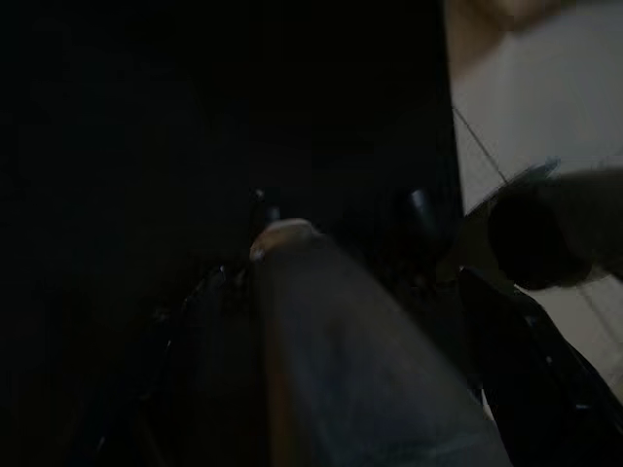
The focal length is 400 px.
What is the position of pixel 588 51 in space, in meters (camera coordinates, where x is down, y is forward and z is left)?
(-0.389, 0.848, -0.587)

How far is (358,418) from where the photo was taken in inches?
4.15

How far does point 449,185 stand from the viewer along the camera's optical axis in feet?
2.233

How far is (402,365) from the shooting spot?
0.407 feet

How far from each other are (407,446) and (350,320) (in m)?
0.051

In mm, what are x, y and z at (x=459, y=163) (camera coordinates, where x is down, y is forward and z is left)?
(-121, 703, -257)

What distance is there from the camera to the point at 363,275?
0.192 metres

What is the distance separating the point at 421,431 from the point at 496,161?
726mm

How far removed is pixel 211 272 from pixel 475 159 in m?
0.699

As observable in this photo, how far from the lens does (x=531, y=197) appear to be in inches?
10.64

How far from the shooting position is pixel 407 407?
11.0 cm

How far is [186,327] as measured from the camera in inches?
3.35

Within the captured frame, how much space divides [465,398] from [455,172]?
25.02 inches

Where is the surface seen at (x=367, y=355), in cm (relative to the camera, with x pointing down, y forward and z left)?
(3.9, 12.6, -1.7)

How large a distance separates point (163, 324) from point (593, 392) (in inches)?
3.13

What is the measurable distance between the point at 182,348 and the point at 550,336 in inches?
2.90

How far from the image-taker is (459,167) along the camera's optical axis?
0.702 metres

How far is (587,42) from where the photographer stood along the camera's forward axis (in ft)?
2.791
